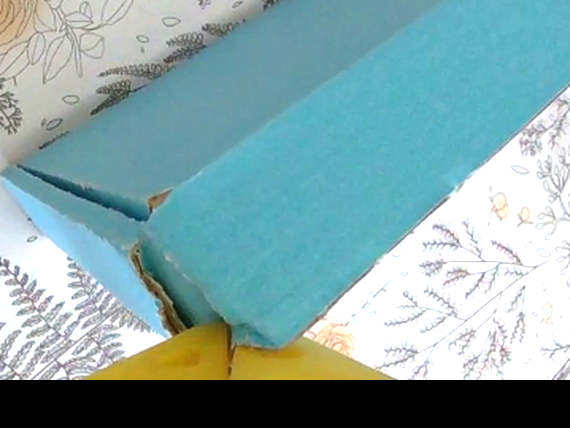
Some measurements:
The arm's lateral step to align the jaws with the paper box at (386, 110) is 1.1 in to the right.
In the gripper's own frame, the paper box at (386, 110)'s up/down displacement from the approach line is 1.1 in up.
